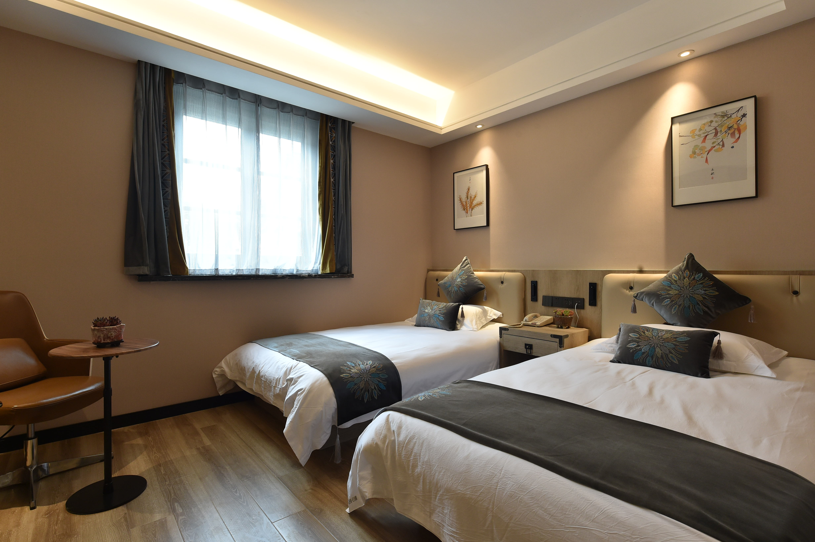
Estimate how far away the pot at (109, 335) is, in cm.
179.0
